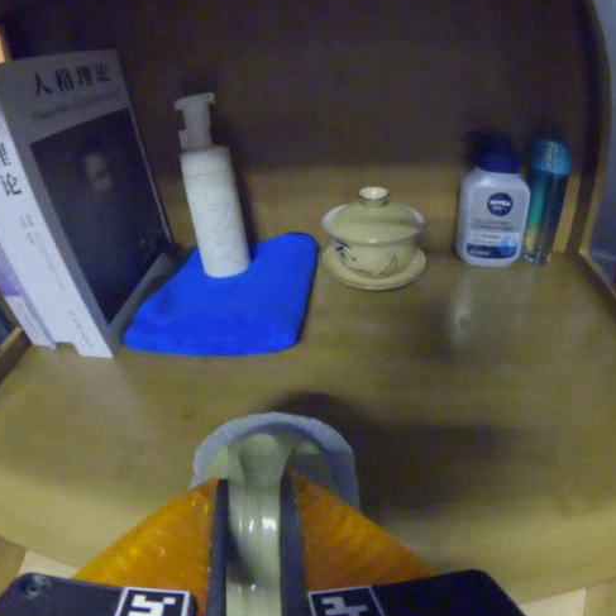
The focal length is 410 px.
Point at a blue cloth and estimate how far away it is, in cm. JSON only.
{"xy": [205, 315], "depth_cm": 30.0}
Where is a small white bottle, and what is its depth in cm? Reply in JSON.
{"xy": [492, 214], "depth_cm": 29.3}
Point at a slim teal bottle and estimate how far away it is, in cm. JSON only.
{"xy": [548, 153], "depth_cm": 24.7}
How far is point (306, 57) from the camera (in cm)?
26.1
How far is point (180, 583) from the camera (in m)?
0.070
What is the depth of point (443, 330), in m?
0.279
